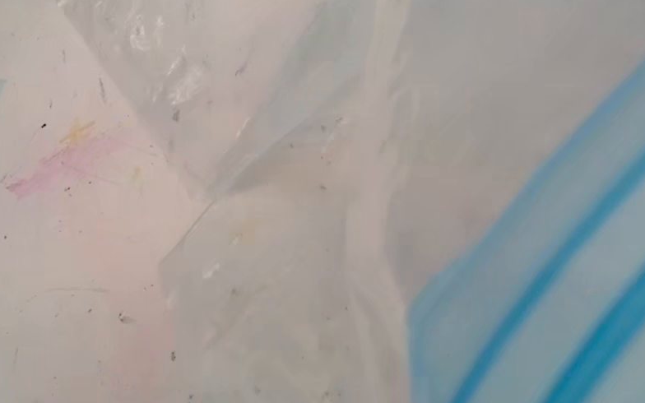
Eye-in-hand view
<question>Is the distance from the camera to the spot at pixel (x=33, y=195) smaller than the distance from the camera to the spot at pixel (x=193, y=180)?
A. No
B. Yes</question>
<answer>A</answer>
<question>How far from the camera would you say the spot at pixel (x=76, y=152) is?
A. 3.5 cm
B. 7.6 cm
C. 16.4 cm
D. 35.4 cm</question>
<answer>D</answer>
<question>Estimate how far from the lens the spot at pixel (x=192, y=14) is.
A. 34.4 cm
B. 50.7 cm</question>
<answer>A</answer>
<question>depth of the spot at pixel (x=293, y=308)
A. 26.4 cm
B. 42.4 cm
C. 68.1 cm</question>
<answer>A</answer>
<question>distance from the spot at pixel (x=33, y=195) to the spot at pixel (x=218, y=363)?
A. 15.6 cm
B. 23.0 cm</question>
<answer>A</answer>
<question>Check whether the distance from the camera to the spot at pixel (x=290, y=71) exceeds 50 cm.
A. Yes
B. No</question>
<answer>B</answer>
